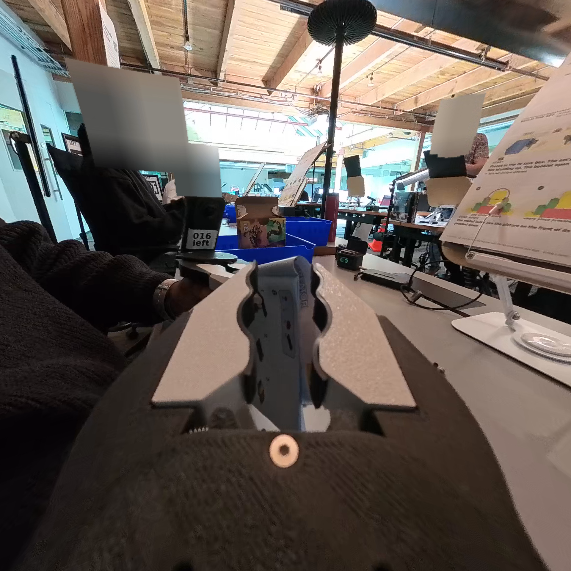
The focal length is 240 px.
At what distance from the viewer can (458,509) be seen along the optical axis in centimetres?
4.2

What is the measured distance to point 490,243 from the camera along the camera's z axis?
1.249 ft

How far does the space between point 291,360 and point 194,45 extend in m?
6.245

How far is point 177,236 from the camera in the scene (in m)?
1.069

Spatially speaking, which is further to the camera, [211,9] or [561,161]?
[211,9]

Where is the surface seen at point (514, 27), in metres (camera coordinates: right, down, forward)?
(2.333, -2.630, 2.440)

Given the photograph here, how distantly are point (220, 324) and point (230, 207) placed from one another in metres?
1.443

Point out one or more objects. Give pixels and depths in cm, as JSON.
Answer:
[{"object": "timber-beamed ceiling", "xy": [247, 40], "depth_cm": 413.4}, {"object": "white stand", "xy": [505, 297], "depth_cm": 43.0}]

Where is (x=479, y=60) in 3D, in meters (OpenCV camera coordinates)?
(3.101, -3.590, 3.822)

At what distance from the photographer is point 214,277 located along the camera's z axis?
24.3cm

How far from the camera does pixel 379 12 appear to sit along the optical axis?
11.391ft

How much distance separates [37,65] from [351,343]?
6.778 m

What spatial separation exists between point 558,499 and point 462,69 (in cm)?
727.2

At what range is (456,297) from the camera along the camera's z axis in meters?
0.593

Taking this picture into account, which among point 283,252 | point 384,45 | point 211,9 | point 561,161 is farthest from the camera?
point 384,45

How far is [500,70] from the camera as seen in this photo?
4106 millimetres

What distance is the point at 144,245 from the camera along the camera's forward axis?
3.346ft

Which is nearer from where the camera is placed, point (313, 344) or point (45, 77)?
point (313, 344)
